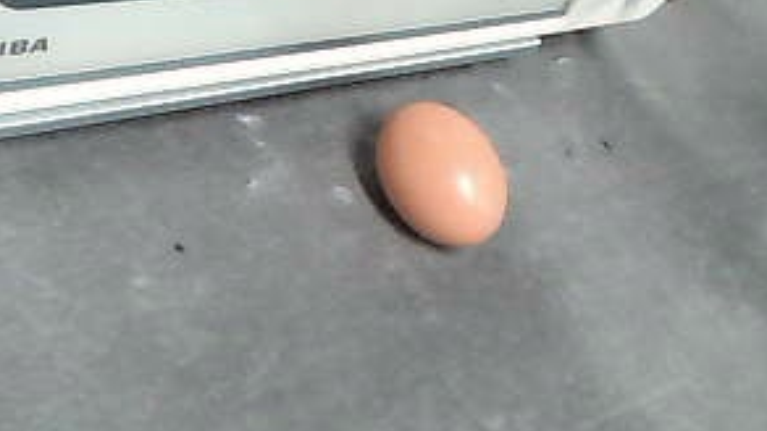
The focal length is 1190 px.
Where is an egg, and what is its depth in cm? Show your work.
Pixel: (434, 158)
Opposite edges: (408, 106), (476, 243)
Size in the image = sqrt((476 - 408)^2 + (243 - 106)^2) = 153 px
Actual size ≈ 5.7 cm
Depth = focal length * actual size / size in the image = 1190 * 5.7 / 153 = 44.3 cm
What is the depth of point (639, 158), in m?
0.540
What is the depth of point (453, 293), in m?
0.445
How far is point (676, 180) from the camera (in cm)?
54.2
